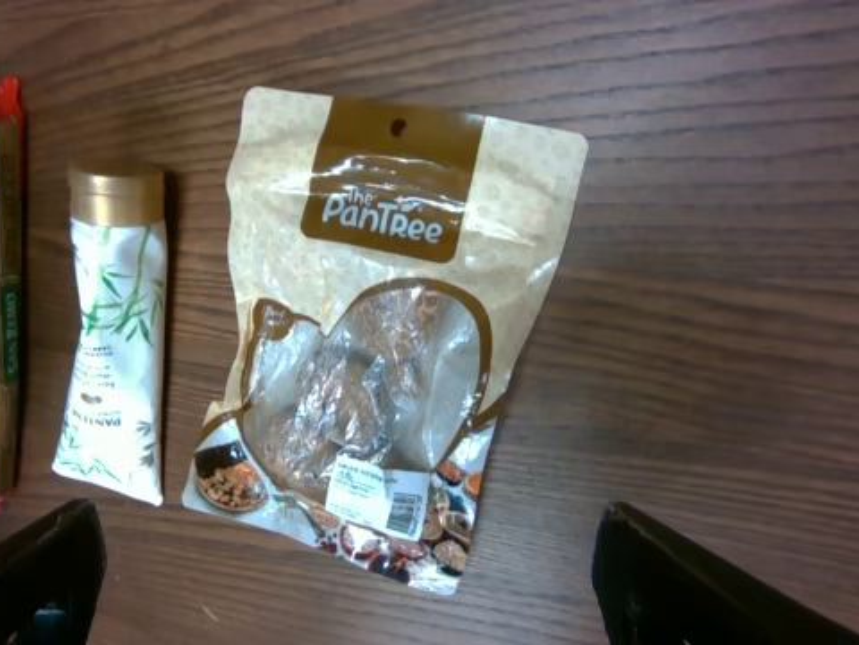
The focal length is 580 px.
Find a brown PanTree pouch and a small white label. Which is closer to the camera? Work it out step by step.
Brown PanTree pouch: pixel (405, 203), depth ≈ 25.5 cm
Small white label: pixel (376, 498), depth ≈ 28.4 cm
Comparison: 25.5 < 28.4
Closer: brown PanTree pouch
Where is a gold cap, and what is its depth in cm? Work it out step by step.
Location: (119, 185)
Edges: (72, 192), (163, 192)
Size in the image = 163 − 72 = 91 px
Physical size ≈ 4.4 cm
Distance from the camera = focal length × physical size / size in the image = 580 × 4.4 / 91 = 28.0 cm
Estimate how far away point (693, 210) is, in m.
0.233
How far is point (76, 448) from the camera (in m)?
0.360
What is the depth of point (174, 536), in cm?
38.3
